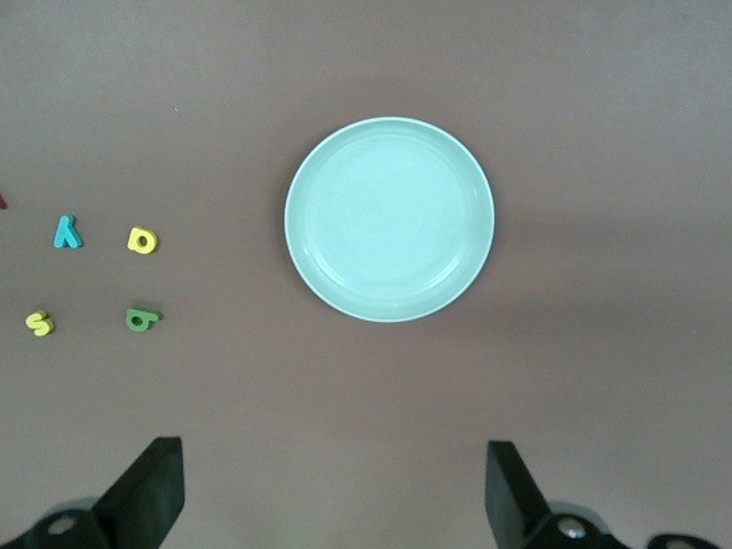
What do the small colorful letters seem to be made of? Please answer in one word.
Plastic

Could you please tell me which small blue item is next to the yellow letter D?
A blue letter A

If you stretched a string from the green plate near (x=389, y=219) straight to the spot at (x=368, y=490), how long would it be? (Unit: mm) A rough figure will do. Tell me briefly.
Straight-line distance, the green plate near (x=389, y=219) to the spot at (x=368, y=490): 330 millimeters.

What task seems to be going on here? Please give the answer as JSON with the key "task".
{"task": "picking up or arranging toy letters near a plate"}

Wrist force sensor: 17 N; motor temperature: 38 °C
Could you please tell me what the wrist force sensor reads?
The wrist force sensor reads 17 N.

